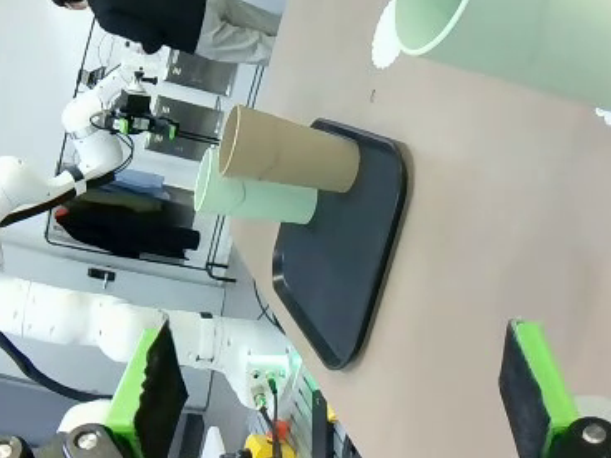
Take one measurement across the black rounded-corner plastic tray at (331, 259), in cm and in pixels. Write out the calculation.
Actual size: about 26.0 cm
Opposite edges: (307, 337), (369, 133)
Apparent size = sqrt((369 - 307)^2 + (337 - 133)^2) = 213 px
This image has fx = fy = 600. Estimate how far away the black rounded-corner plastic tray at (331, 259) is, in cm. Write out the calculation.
Depth = focal length * actual size / apparent size = 600 * 26.0 / 213 = 73.2 cm
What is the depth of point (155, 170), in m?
4.240
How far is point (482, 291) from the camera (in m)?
0.460
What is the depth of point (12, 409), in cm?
424.1
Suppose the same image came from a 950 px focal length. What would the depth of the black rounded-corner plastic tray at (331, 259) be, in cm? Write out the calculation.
Depth = focal length * actual size / apparent size = 950 * 26.0 / 213 = 116.0 cm
